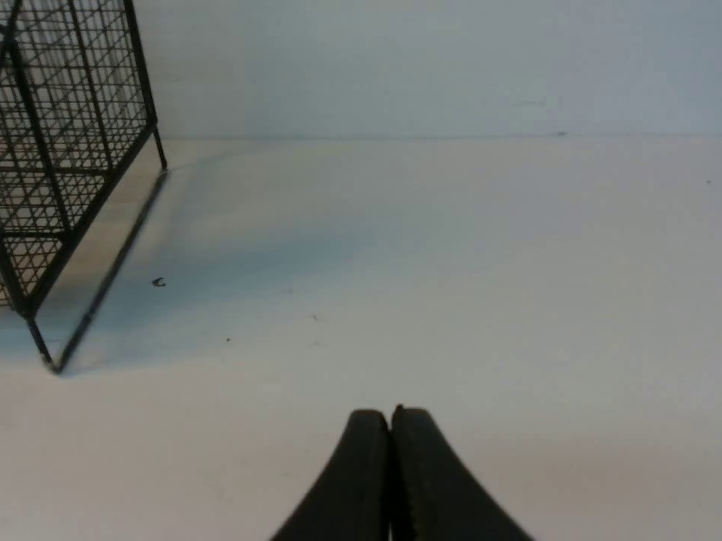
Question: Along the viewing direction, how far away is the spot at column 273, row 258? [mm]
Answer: Depth: 435 mm.

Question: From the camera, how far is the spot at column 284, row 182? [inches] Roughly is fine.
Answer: Depth: 20 in.

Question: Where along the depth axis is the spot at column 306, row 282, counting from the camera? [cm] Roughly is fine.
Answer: It's 41 cm away.

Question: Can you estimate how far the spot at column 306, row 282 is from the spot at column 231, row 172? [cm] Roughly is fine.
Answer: Looks like 17 cm.

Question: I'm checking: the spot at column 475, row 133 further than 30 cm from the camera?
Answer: Yes.

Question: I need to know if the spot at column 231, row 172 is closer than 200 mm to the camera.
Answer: No.

